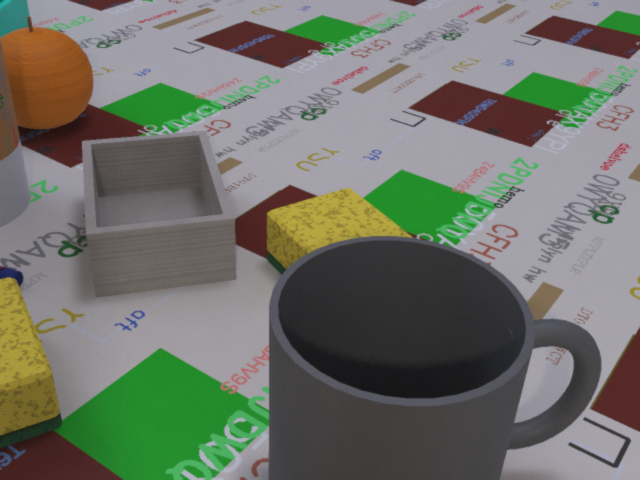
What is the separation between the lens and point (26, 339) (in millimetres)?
332

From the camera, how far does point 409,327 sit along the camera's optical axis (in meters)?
0.32

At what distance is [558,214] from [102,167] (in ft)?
0.93

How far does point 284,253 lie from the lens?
419mm

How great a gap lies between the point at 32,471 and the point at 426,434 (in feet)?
0.56

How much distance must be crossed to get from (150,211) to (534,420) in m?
0.26

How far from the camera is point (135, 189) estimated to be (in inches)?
19.25

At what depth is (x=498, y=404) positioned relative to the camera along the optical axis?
0.24m

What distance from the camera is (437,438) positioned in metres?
0.24

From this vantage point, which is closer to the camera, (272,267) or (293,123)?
(272,267)

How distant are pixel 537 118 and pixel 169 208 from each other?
0.30 m

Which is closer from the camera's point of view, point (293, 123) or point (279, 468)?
point (279, 468)

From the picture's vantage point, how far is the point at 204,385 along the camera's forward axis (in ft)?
1.18

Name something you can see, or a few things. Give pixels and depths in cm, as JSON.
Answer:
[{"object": "tray", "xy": [152, 195], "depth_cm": 48.9}]

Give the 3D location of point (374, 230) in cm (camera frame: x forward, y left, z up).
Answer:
(41.1, -2.9, 0.5)

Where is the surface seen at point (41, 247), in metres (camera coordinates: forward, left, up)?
(0.444, 0.157, -0.004)

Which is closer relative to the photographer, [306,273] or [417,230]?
[306,273]

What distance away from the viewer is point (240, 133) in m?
0.57
